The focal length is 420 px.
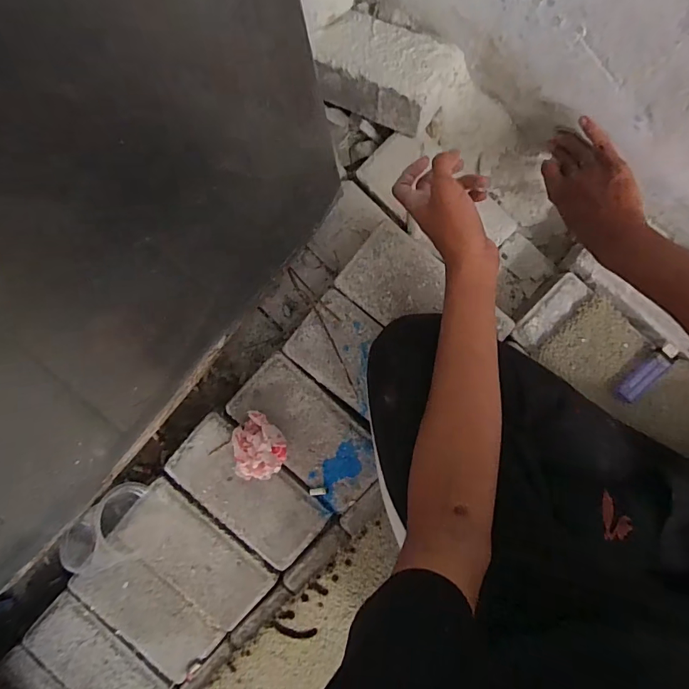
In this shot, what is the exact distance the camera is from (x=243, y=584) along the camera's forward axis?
0.566m

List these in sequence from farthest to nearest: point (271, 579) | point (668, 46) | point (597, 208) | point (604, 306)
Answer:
point (271, 579) → point (604, 306) → point (597, 208) → point (668, 46)

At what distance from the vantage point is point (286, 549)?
0.555 m

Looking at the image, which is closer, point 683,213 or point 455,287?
point 455,287

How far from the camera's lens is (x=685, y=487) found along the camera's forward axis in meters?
0.414

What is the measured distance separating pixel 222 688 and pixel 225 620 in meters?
0.090

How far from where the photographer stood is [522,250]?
1.878 feet

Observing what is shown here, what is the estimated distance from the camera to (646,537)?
16.09 inches

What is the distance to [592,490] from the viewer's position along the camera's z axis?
0.430 metres

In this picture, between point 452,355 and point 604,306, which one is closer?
point 452,355

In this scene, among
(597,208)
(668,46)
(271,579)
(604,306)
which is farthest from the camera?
(271,579)

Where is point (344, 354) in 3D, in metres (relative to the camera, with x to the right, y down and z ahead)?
(0.000, 0.012, 0.526)

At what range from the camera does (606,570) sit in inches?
16.04

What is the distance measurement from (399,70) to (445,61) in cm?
6.0

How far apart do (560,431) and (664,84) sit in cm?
33.9

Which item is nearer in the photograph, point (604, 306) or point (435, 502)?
point (435, 502)

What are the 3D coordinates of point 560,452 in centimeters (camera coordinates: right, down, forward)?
(22.7, 11.3, 44.6)

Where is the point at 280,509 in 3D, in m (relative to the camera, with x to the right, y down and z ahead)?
(-0.082, 0.212, 0.546)

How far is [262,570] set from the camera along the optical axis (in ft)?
1.849

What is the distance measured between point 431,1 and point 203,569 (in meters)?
0.776

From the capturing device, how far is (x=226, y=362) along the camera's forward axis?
0.598 meters

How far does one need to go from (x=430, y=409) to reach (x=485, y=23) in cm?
43.9

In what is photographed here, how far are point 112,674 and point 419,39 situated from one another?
947mm
